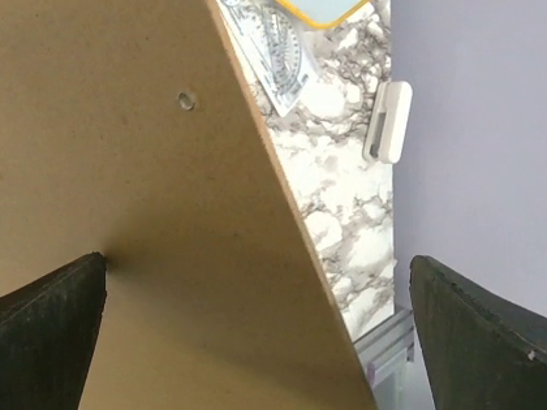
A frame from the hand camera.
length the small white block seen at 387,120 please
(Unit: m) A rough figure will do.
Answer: Estimated 0.10 metres.
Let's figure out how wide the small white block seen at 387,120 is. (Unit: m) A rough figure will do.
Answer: Approximately 0.05 metres.
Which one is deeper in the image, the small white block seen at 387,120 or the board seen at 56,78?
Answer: the small white block
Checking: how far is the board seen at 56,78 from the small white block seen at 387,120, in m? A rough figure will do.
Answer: My estimate is 0.55 metres.
